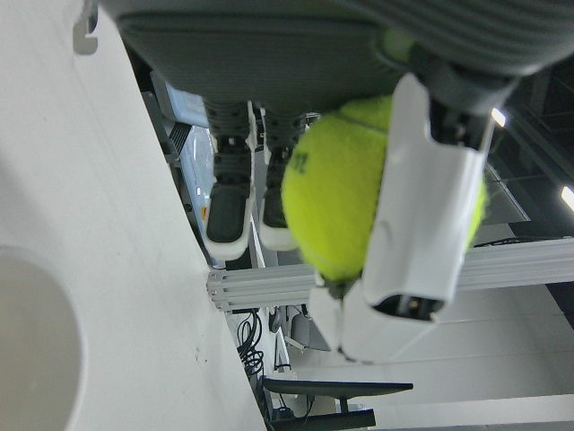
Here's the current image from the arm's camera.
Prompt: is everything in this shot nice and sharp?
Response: no, the stuff closest to the camera looks blurry.

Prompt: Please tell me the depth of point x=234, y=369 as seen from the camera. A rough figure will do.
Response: 0.82 metres

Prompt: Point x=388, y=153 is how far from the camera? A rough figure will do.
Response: 0.08 metres

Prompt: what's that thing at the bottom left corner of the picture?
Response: it's a blurry, white, rounded object sitting against the white surface.

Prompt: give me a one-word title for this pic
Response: gripped

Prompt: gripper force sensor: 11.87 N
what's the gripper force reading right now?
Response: 11.87 N

